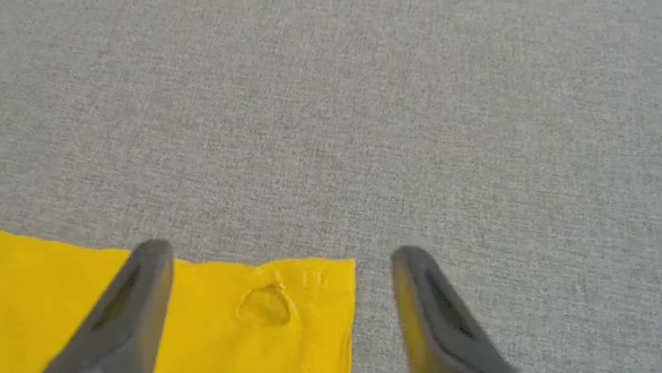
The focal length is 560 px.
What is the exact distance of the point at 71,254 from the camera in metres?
0.21

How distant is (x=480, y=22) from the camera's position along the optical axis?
290 mm

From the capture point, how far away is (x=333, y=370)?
190mm

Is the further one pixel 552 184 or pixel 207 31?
pixel 207 31

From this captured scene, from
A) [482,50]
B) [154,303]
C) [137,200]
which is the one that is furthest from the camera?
[482,50]

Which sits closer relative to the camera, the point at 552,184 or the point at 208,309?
the point at 208,309

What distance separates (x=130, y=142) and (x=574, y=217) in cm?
18.6

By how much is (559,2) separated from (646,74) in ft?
0.19

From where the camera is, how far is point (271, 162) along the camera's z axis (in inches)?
9.29

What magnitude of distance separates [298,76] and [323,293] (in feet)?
0.37

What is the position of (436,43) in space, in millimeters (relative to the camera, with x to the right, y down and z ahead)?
(50, -69, 279)

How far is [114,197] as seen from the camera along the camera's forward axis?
0.22m

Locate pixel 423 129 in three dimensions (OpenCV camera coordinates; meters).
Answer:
(0.039, -0.025, 0.249)

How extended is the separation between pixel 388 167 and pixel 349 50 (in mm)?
70

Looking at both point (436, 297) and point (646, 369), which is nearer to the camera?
point (436, 297)

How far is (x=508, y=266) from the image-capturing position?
0.22 meters

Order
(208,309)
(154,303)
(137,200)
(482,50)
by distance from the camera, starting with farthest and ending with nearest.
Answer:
(482,50) > (137,200) > (208,309) > (154,303)

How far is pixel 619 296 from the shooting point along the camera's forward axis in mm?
214

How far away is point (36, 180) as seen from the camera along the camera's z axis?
8.90 inches

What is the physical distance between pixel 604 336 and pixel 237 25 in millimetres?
211

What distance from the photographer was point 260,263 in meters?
0.21

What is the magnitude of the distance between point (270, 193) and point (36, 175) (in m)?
0.10

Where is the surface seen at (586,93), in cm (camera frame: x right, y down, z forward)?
(11.3, -4.1, 26.4)
